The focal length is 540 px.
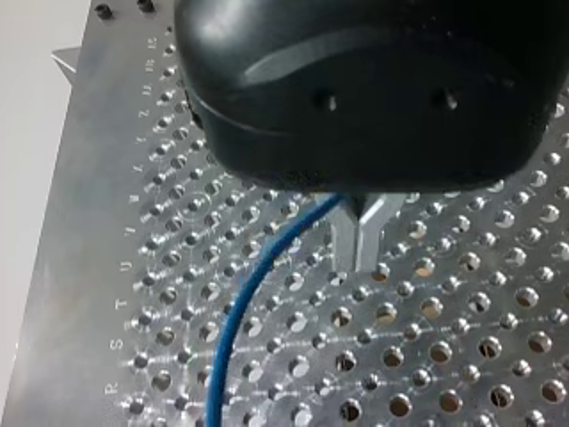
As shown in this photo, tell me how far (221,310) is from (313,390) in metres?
0.057

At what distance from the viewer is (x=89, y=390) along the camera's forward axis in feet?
0.801

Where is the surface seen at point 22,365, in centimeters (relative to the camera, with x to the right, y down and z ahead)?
(-12.2, 7.1, 25.7)

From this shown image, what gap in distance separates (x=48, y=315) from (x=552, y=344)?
0.754ft

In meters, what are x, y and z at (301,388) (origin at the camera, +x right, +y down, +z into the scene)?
(0.007, 0.074, 0.227)

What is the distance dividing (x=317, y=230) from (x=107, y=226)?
0.365 feet

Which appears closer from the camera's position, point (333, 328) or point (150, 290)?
point (333, 328)

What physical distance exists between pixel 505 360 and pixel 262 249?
0.119 metres

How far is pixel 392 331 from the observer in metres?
0.232

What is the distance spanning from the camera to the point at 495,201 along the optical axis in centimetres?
25.5

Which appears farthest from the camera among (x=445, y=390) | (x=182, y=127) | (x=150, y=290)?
(x=182, y=127)

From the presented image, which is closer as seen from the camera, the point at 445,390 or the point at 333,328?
the point at 445,390

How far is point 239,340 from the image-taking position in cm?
24.3

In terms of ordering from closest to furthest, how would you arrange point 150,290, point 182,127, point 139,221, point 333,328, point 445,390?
point 445,390, point 333,328, point 150,290, point 139,221, point 182,127

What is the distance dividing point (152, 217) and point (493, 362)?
0.587 feet

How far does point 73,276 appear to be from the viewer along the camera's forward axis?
0.908ft

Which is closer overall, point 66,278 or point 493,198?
point 493,198

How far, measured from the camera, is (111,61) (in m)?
0.356

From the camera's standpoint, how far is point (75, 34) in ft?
1.358

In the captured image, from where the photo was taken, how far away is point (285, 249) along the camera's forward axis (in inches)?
10.23

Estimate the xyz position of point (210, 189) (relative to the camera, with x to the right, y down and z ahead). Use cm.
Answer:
(-3.9, -1.3, 29.0)

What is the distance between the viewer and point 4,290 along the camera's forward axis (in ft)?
0.959

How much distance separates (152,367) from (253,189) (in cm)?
10.0
